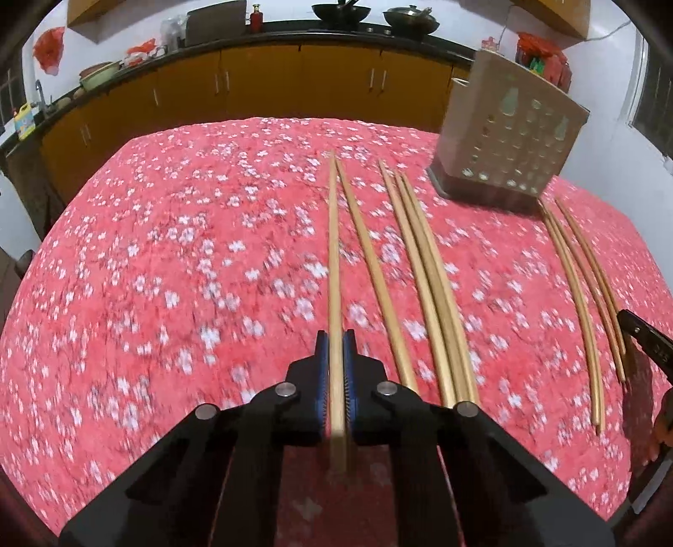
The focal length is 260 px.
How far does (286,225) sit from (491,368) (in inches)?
6.44

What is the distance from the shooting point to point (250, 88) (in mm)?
984

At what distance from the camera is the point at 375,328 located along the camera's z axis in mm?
137

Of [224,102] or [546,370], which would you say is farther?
[224,102]

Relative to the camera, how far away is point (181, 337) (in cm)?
12.3

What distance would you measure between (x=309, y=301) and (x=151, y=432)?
11.7cm

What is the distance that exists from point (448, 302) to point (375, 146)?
8.06 inches

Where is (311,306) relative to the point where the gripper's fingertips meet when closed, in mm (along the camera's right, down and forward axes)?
(-13, -16, 12)

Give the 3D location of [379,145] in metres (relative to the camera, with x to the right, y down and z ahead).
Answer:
(0.050, -0.147, 0.271)

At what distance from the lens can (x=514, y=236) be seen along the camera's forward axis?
0.652 feet

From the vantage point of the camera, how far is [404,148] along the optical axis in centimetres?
27.4

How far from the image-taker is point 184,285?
0.468 feet

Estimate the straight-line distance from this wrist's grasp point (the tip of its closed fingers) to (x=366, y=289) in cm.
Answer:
3.8

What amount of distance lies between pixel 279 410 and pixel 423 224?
162 millimetres

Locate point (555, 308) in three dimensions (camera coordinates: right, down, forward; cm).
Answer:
(17.8, 2.8, 15.3)

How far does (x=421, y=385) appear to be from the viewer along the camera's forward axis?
0.119 m

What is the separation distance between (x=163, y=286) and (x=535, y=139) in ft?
1.036

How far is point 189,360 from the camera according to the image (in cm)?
11.6

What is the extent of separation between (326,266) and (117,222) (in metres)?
0.199

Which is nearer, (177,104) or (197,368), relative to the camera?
(197,368)

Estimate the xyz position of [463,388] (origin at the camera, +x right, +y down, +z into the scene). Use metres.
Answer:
(0.066, 0.060, 0.114)

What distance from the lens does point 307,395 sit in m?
0.078

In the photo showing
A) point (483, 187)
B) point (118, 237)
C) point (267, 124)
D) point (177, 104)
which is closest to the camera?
point (118, 237)

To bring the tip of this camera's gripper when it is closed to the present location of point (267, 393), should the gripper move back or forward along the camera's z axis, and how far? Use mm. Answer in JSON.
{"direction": "back", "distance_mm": 55}

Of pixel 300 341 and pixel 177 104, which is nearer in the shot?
pixel 300 341

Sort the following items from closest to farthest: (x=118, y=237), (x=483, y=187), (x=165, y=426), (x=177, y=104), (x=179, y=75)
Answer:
(x=165, y=426) → (x=118, y=237) → (x=483, y=187) → (x=179, y=75) → (x=177, y=104)

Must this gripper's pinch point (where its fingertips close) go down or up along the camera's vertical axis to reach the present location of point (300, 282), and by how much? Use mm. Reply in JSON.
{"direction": "up", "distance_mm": 30}
